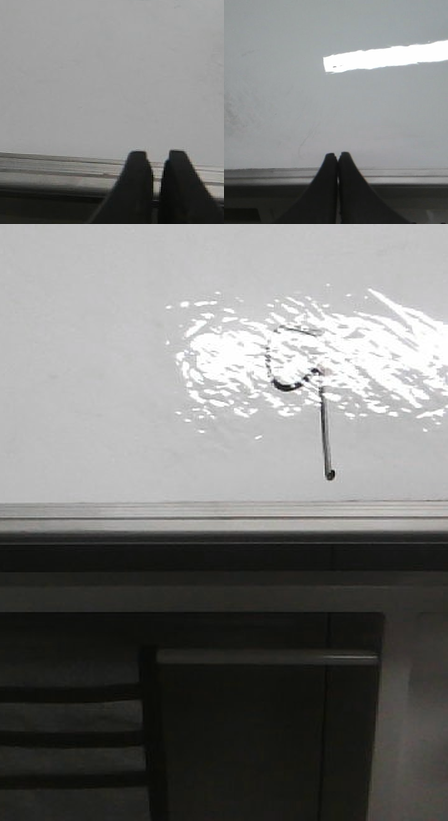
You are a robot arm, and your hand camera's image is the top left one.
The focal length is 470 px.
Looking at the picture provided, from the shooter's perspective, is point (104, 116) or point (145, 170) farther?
point (104, 116)

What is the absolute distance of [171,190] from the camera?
9.4 centimetres

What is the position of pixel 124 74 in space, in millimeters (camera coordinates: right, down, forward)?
(8, -24, 303)

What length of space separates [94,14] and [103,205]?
235 mm

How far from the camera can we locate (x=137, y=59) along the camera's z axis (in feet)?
0.996

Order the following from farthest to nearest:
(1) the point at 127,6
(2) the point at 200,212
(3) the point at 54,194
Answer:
1. (1) the point at 127,6
2. (3) the point at 54,194
3. (2) the point at 200,212

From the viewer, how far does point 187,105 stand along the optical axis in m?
0.297

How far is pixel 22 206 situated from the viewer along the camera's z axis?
0.924ft

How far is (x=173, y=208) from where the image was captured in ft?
0.293

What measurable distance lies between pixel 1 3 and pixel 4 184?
0.116 meters

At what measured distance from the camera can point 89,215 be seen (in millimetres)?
281

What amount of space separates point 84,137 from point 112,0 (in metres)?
0.092

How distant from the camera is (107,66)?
0.304m

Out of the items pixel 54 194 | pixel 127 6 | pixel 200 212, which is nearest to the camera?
pixel 200 212

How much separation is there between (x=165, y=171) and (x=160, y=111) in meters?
0.193

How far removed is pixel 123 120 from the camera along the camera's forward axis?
0.979ft

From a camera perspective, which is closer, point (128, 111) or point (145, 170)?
point (145, 170)

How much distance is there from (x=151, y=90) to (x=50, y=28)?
7.8cm

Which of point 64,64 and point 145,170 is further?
point 64,64

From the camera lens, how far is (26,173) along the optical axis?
0.293 metres

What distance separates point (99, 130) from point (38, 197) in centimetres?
5.1

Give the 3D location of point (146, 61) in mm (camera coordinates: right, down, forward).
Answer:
(22, -32, 303)

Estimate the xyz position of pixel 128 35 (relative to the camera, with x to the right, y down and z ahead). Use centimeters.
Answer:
(1.1, -5.0, 30.6)
